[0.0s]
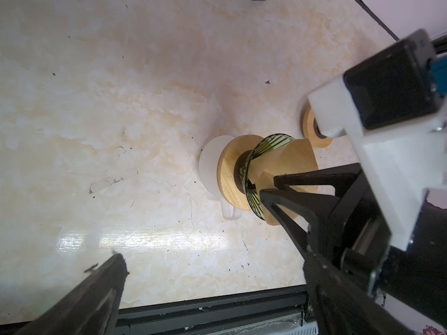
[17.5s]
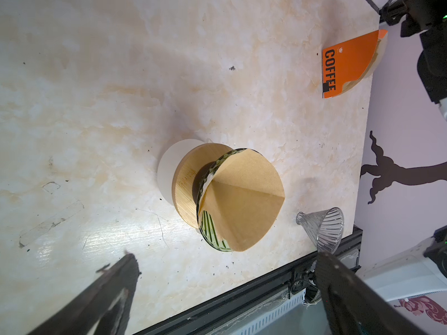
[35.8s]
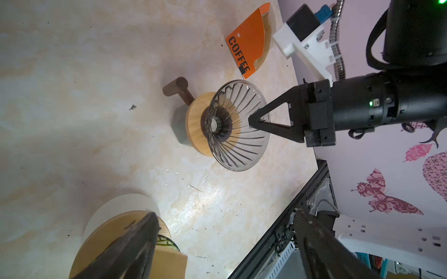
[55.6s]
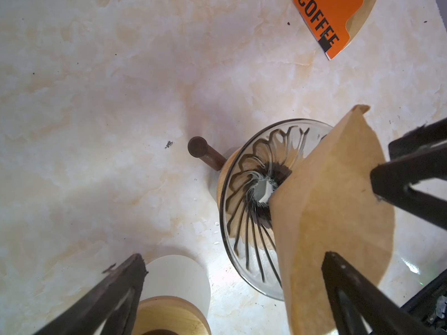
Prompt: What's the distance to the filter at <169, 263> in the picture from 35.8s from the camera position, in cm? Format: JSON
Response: {"estimate_cm": 16.2}

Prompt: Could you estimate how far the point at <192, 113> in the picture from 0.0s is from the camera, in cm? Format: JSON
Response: {"estimate_cm": 31.7}

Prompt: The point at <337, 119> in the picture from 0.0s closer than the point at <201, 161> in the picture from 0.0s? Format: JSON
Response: {"estimate": true}

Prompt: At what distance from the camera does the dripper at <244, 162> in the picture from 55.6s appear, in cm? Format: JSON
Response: {"estimate_cm": 12.2}

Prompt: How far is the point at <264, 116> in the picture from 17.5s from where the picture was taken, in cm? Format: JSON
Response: {"estimate_cm": 38.5}

